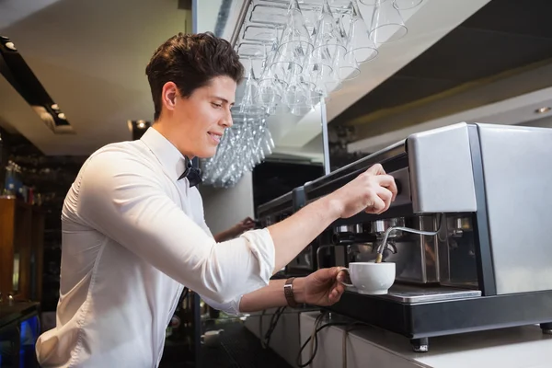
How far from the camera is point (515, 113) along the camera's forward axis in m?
3.08

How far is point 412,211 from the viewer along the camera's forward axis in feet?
3.03

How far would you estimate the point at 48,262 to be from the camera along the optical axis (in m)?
5.11

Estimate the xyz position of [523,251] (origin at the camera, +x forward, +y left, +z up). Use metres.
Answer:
(0.92, -0.52, -0.14)

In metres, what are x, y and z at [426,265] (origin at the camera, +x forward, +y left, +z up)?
(1.05, -0.36, -0.19)

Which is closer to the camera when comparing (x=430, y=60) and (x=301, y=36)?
(x=301, y=36)

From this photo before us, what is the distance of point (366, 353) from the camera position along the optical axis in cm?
95

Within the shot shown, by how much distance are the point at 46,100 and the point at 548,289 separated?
3919 mm

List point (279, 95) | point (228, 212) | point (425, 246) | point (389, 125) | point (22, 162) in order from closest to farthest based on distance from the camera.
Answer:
point (425, 246)
point (279, 95)
point (228, 212)
point (389, 125)
point (22, 162)

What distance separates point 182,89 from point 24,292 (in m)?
4.36

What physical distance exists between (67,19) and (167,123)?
1.76 m

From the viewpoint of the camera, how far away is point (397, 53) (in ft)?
8.32

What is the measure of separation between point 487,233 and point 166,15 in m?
2.05

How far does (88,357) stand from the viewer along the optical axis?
0.83 meters

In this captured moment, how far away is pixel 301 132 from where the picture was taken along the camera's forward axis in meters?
2.29

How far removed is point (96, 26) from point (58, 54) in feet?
1.52

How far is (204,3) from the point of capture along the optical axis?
1.64 metres

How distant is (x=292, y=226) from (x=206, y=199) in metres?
1.36

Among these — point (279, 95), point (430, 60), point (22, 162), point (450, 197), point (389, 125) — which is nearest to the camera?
point (450, 197)

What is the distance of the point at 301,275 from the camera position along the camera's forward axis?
1691 millimetres

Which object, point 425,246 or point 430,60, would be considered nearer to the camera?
point 425,246

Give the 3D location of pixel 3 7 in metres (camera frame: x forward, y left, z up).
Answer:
(2.21, 1.36, 0.88)

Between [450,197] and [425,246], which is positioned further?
[425,246]
